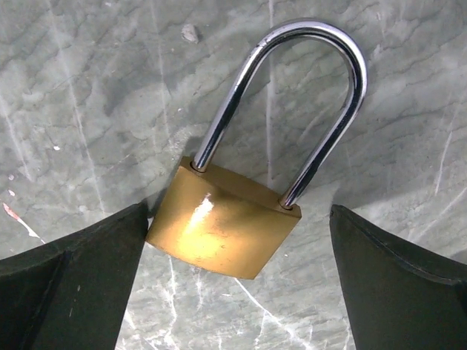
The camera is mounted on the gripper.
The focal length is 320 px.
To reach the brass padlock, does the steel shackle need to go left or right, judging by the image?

left

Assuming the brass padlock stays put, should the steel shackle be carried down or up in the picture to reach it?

down

